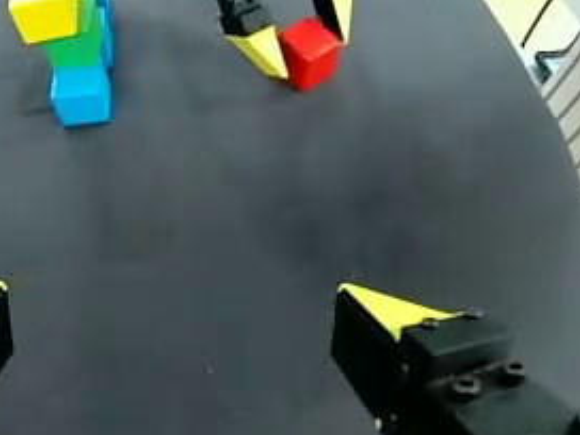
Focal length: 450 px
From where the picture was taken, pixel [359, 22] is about 32.2 centimeters away.
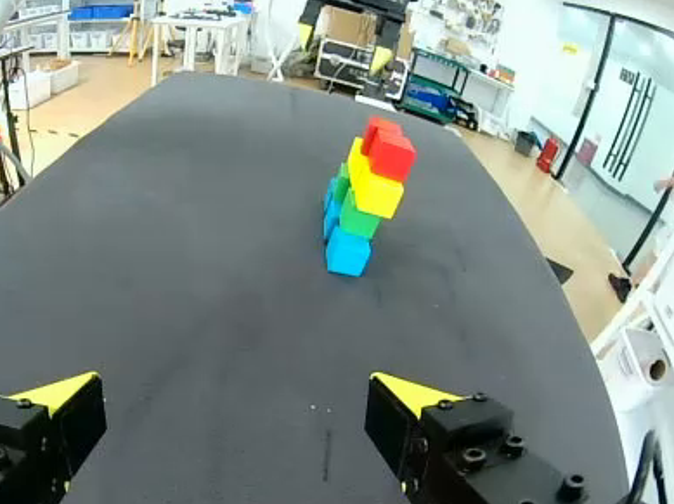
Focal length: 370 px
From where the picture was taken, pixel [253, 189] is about 39.1 centimeters away.
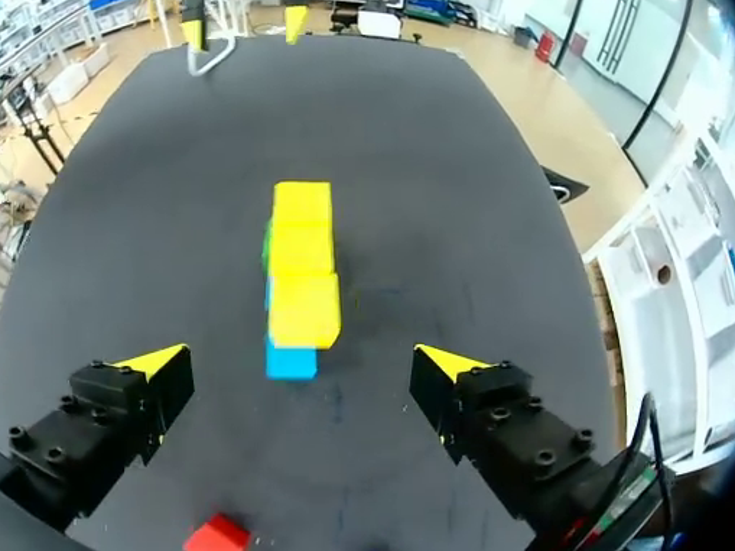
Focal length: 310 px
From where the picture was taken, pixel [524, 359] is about 23.7 centimeters away.
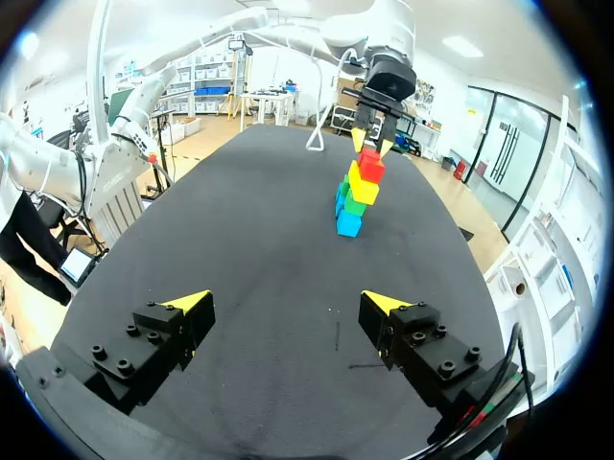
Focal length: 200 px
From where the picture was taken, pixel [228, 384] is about 13.5 centimeters away.
